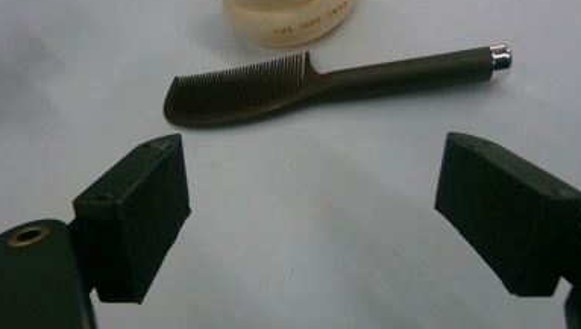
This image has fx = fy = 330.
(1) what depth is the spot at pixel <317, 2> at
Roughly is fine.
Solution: 21 cm.
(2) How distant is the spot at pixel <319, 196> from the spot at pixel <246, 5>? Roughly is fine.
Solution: 13 cm.
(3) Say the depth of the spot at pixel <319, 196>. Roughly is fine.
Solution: 18 cm.
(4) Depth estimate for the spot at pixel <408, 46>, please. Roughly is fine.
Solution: 22 cm.
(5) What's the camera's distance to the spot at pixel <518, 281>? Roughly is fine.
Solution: 8 cm.
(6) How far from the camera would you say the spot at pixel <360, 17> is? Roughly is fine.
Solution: 24 cm.
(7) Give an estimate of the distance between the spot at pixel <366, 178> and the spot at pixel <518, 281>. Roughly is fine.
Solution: 10 cm.
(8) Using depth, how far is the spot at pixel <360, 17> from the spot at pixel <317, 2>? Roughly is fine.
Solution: 5 cm.
